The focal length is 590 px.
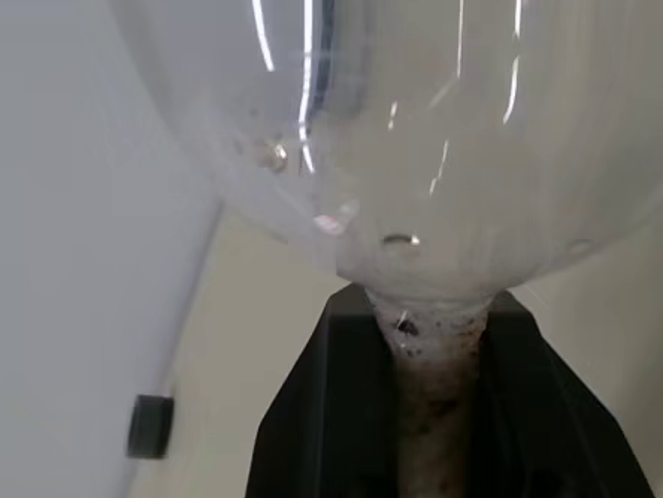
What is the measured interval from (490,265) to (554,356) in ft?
0.058

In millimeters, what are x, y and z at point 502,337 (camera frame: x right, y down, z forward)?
(21, 11, 71)

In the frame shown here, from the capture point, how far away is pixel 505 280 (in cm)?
6.5

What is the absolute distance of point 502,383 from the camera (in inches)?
2.59

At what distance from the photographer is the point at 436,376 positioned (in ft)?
0.232

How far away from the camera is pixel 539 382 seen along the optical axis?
6.6 cm

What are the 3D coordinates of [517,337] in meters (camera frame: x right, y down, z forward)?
(0.023, 0.011, 0.072)

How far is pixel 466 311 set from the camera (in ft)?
0.219

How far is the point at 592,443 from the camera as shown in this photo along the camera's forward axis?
0.201ft

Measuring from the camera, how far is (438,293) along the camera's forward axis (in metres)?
0.067

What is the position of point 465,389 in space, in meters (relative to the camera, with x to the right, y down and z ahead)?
(0.016, 0.017, 0.071)

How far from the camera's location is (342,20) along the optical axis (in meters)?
0.082

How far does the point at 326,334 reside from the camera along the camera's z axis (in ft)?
0.239
